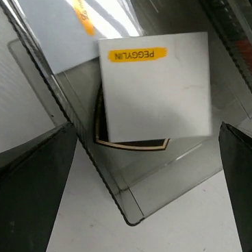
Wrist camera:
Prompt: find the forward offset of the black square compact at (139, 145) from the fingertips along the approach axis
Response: 2.9 centimeters.

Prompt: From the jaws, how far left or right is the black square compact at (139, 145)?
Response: Left: 1.0 centimeters.

